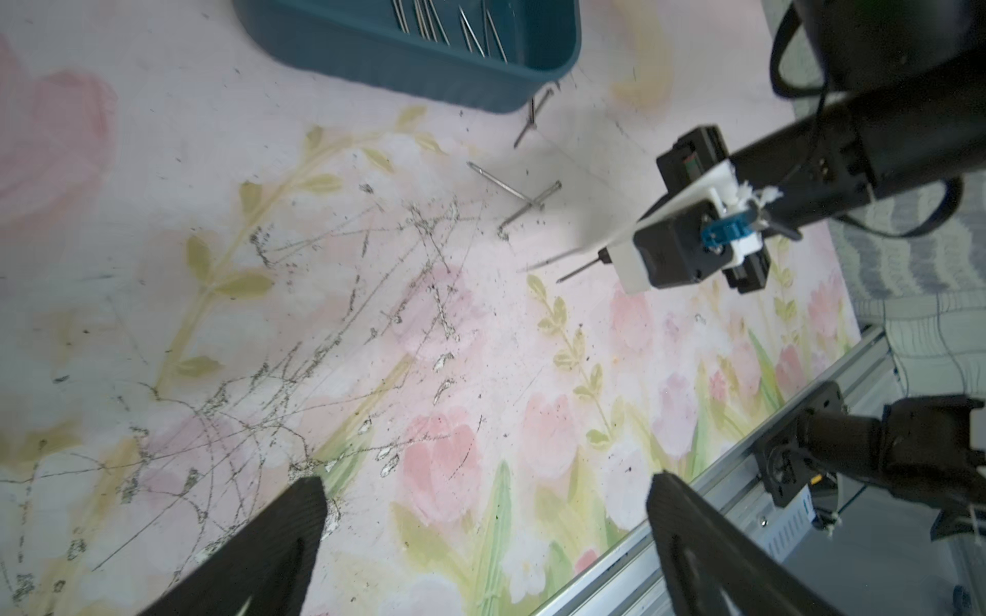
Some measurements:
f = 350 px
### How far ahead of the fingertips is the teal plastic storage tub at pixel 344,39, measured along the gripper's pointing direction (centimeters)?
18.2

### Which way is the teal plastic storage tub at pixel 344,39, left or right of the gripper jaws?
left

